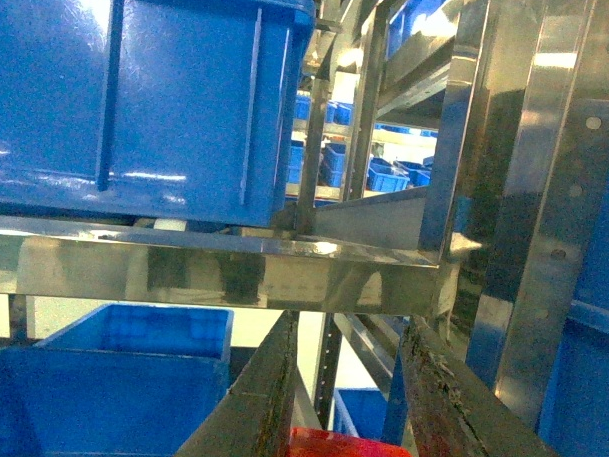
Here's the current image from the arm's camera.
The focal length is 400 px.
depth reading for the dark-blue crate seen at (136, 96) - 28.7 cm.
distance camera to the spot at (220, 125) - 29.8 cm.
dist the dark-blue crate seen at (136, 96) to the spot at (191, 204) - 8.5 cm.
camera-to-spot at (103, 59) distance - 28.0 cm.
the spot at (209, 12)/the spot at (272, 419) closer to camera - The spot at (272, 419).
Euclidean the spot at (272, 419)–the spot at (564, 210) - 31.5 cm.
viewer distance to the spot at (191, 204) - 29.9 cm.
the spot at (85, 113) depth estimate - 28.2 cm.
